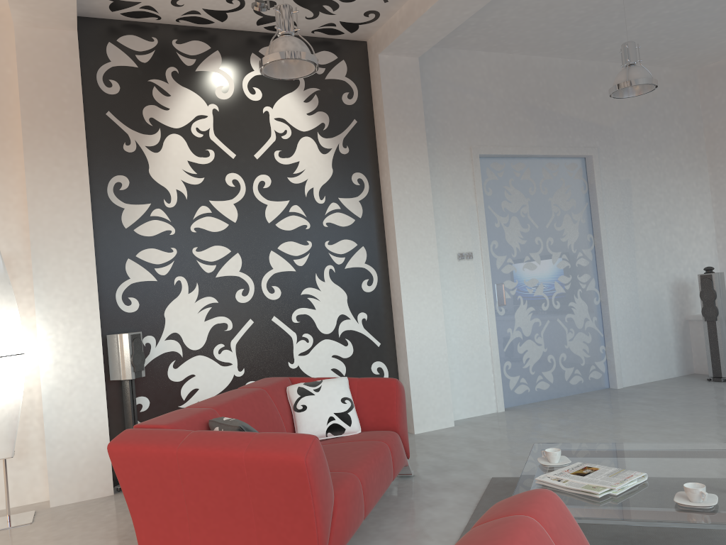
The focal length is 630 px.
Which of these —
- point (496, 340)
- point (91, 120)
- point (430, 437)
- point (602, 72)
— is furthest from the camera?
point (602, 72)

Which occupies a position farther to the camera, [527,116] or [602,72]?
[602,72]

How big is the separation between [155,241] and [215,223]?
0.49 metres

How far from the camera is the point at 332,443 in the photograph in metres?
3.67

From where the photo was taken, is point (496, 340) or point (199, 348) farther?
point (496, 340)

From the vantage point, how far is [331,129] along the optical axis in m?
5.48

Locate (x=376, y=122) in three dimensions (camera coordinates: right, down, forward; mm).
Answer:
(117, -1342, 5626)

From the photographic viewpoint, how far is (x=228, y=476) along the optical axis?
254 cm

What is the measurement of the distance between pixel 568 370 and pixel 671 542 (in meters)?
3.76

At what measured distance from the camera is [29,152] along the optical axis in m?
4.33

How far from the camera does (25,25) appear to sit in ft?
14.3

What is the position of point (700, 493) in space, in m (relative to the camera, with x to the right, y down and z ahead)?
(1.31, 0.85, 2.43)

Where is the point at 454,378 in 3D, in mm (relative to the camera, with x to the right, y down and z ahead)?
(841, 978, 5803)

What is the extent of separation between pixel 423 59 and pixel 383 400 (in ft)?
11.3

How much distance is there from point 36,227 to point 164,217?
0.90 metres

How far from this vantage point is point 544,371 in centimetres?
634

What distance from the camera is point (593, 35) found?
19.8 ft

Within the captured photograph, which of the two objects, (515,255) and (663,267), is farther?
(663,267)

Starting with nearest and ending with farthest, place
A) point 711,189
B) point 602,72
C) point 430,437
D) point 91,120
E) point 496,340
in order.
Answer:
point 91,120
point 430,437
point 496,340
point 602,72
point 711,189

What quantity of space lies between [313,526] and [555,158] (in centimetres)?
516

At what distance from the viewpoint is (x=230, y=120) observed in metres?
5.12

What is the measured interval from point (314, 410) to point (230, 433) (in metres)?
1.21

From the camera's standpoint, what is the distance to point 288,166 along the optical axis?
5.29 m
